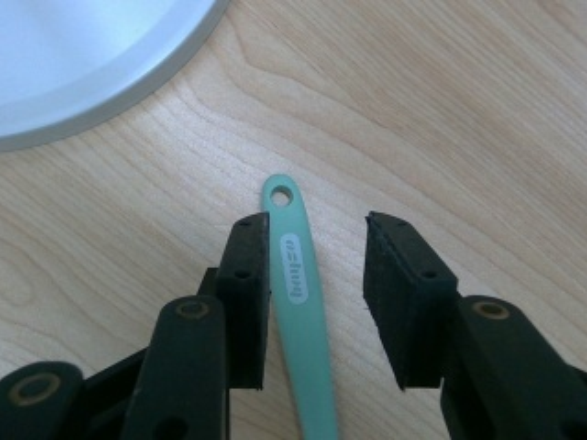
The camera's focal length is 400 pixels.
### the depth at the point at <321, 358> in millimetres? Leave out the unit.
142

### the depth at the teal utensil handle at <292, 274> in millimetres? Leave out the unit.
144

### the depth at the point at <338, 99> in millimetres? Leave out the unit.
158

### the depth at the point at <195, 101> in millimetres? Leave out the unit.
152

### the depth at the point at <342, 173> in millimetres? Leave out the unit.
155

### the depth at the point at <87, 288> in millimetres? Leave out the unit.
140

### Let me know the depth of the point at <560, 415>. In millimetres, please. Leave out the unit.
49

